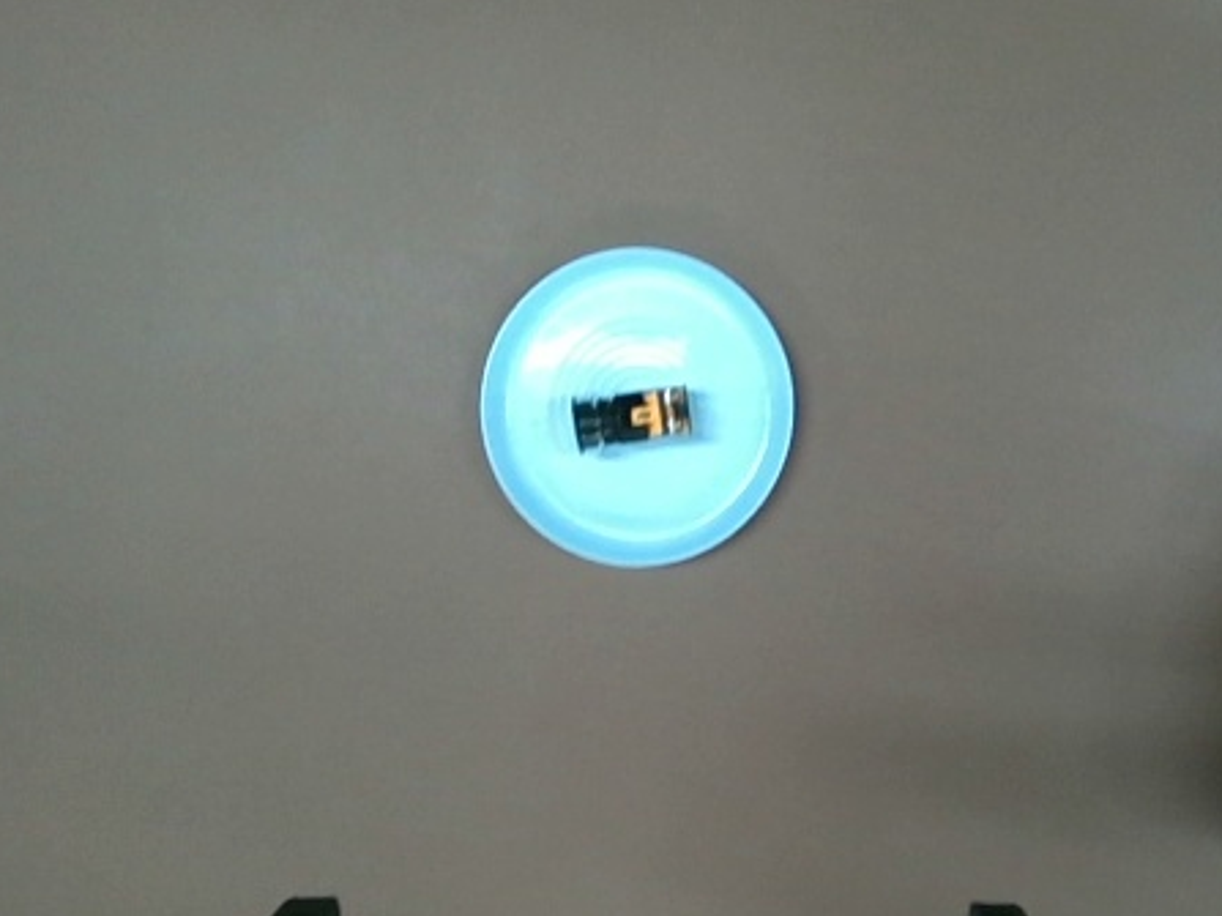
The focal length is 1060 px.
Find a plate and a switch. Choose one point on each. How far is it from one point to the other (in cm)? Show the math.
Plate: at (556, 504), depth ≈ 64.2 cm
Switch: at (635, 416), depth ≈ 60.2 cm
Difference in the image plane ≈ 7.0 cm
Depth difference = 64.2 − 60.2 = 4.0 cm
Straight-line distance = √(difference in the image plane² + depth difference²) = √(7.0² + 4.0²) = 8.1 cm
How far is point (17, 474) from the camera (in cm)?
67.1
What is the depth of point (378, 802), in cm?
68.1
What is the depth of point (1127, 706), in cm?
64.5
